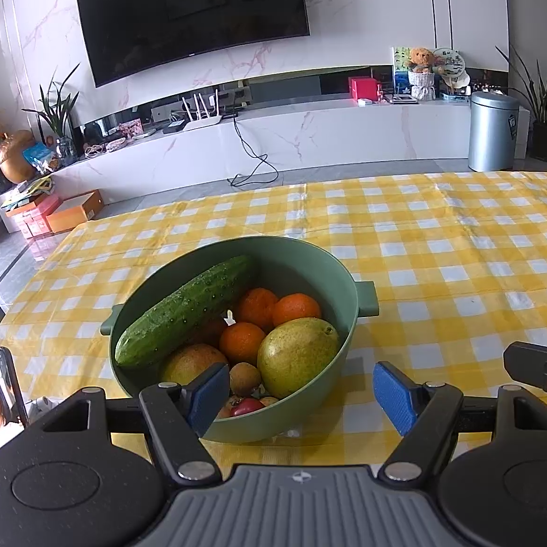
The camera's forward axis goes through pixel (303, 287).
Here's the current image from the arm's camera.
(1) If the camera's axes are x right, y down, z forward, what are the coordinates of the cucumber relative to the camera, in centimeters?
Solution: (-9.9, 2.8, 24.7)
